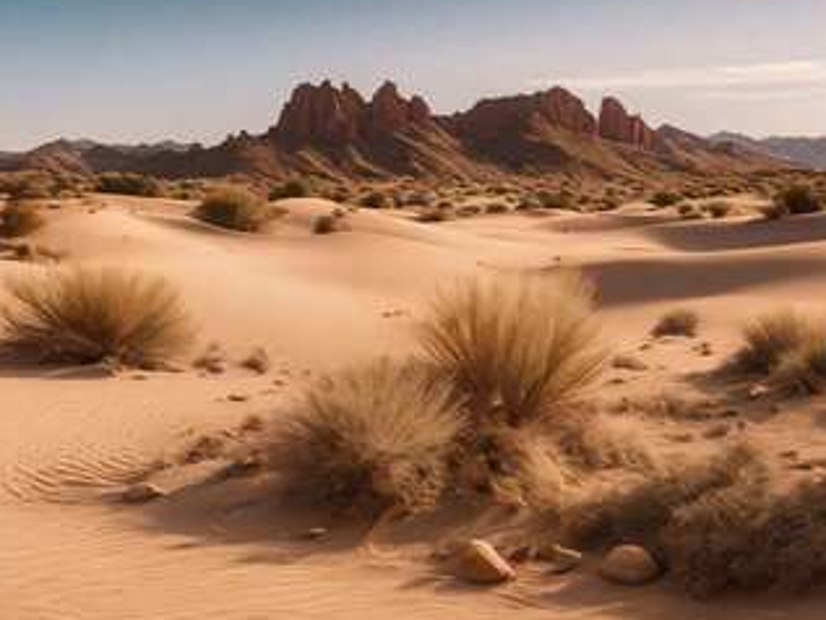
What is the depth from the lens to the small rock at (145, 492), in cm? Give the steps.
Opposite edges: (118, 496), (167, 491)
Physical span across the line of sight ≈ 36.1 cm
Apparent span = √((167 - 118)² + (496 - 491)²) = 49 px
Focal length ≈ 940 px
Depth = focal length · physical span / apparent span = 940 · 36.1 / 49 = 692.5 cm
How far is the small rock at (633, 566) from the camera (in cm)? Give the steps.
Opposite edges: (598, 566), (660, 566)
Physical span across the line of sight ≈ 33.6 cm
Apparent span = 660 - 598 = 62 px
Depth = focal length · physical span / apparent span = 940 · 33.6 / 62 = 509.4 cm
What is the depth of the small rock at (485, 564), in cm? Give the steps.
Opposite edges: (457, 568), (514, 568)
Physical span across the line of sight ≈ 31.7 cm
Apparent span = 514 - 457 = 57 px
Depth = focal length · physical span / apparent span = 940 · 31.7 / 57 = 522.8 cm
